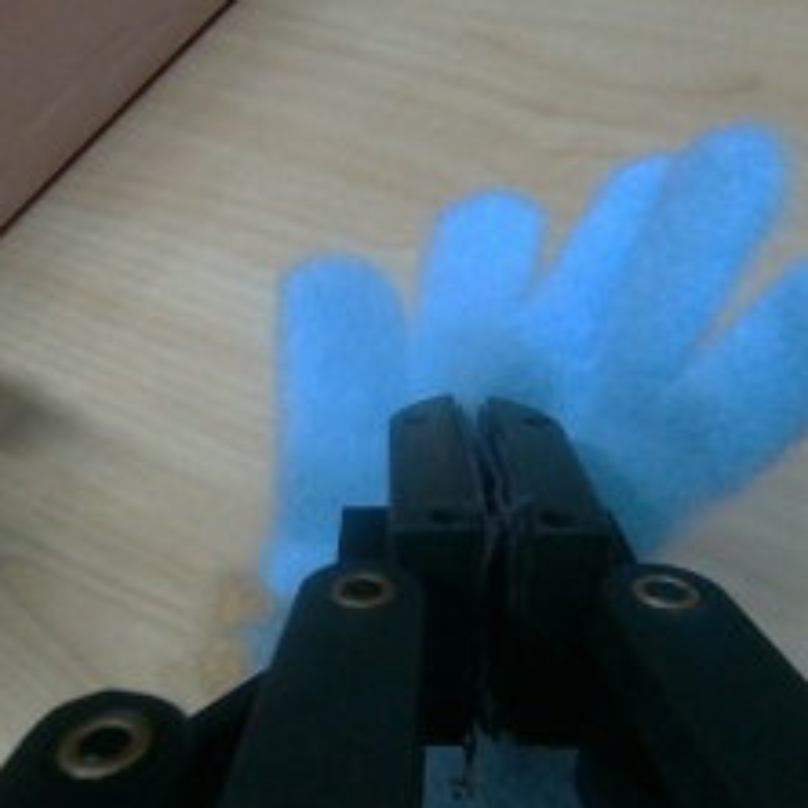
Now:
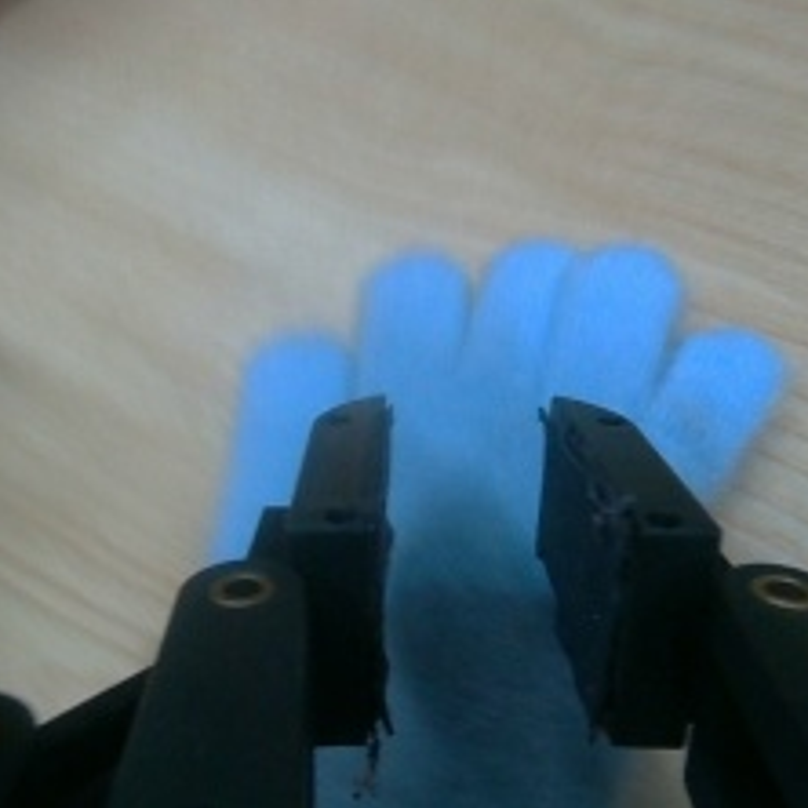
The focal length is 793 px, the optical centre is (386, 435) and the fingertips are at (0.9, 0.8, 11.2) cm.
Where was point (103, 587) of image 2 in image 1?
[203, 607]
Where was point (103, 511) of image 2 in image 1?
[193, 551]
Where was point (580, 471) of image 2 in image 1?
[493, 471]
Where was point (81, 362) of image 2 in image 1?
[162, 441]
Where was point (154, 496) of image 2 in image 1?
[229, 536]
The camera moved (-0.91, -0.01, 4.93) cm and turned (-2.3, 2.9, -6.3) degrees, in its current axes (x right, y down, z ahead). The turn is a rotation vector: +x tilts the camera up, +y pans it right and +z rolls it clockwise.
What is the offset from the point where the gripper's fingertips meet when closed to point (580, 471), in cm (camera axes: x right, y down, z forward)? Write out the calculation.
Same point in image 1: (493, 471)
Lens distortion: small
With the camera's turn undone = (493, 471) rotated by (2.3, -2.9, 6.3) degrees = (450, 448)
Shift in x = 450 - 580 = -130 px
Pixels from centre = 450 - 386 = 64 px
Depth = (focal length * move right - pixels from centre * move ahead) / shift = (793 * (-0.91) - 64 * 4.93) / (-130) = (-721.63 - 315.52) / (-130) = -1037.15 / (-130) = 8.0 cm
Right of the camera = (x - centre x) * depth / focal length = (580 - 386) * 8.0 / 793 = 2.0 cm
Down from the camera = (y - centre y) * depth / focal length = (471 - 435) * 8.0 / 793 = 0.4 cm
From the fingertips = (right, down, depth) - fingertips = (2.0, 0.4, 8.0) - (0.9, 0.8, 11.2) = (1.1, -0.4, -3.2) cm
If I closed now, would that point be between the fingertips? maybe
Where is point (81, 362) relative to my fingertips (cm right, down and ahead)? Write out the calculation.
Same point in image 1: (162, 441)
Lens distortion: small
With the camera's turn undone = (162, 441) rotated by (2.3, -2.9, 6.3) degrees = (120, 382)
Shift in x = 120 - 81 = 39 px
Pixels from centre = 120 - 386 = -266 px
Depth = (focal length * move right - pixels from centre * move ahead) / shift = (793 * (-0.91) - (-266) * 4.93) / 39 = (-721.63 - (-1311.38)) / 39 = 589.75 / 39 = 15.1 cm
Right of the camera = (x - centre x) * depth / focal length = (81 - 386) * 15.1 / 793 = -5.8 cm
Down from the camera = (y - centre y) * depth / focal length = (362 - 435) * 15.1 / 793 = -1.4 cm
From the fingertips = (right, down, depth) - fingertips = (-5.8, -1.4, 15.1) - (0.9, 0.8, 11.2) = (-6.7, -2.2, 3.9) cm
If I closed now, would that point be between the fingertips? no
